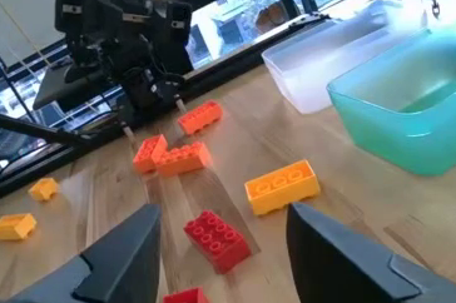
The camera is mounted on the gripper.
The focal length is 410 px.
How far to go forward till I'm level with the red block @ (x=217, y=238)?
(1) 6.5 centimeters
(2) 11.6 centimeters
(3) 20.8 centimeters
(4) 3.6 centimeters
3
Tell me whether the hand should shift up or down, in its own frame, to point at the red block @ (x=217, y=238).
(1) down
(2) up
1
